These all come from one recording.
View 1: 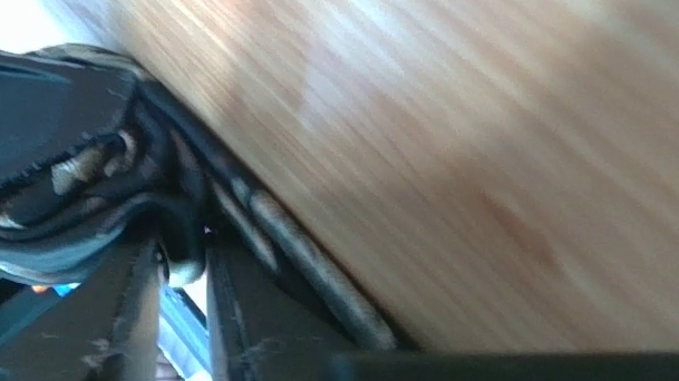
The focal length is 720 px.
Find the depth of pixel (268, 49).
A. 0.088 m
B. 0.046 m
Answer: A. 0.088 m
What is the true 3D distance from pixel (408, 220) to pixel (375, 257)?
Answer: 0.019 m
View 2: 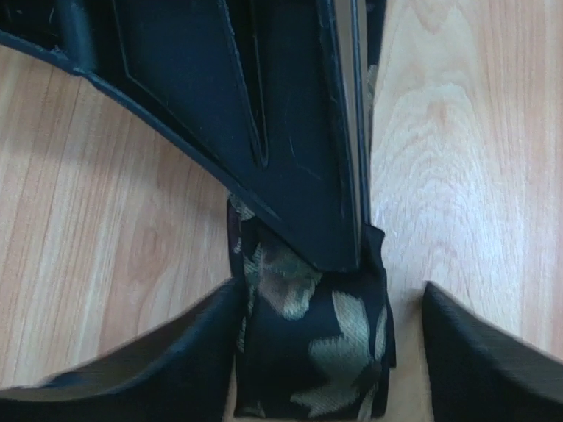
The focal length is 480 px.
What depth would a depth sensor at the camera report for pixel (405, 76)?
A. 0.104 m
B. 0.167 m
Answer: B. 0.167 m
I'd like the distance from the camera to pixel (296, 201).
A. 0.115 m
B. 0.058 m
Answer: A. 0.115 m
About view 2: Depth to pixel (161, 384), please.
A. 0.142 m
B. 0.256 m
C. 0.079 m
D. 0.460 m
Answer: C. 0.079 m
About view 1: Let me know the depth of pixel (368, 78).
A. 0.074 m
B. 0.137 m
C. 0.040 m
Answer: A. 0.074 m
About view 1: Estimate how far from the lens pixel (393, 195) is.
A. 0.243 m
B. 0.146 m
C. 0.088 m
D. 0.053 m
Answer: C. 0.088 m
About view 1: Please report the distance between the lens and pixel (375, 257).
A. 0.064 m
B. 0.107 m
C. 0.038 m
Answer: B. 0.107 m
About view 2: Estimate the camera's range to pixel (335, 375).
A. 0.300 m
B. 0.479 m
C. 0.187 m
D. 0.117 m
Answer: D. 0.117 m
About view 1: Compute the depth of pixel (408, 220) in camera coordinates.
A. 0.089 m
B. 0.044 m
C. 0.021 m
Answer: A. 0.089 m
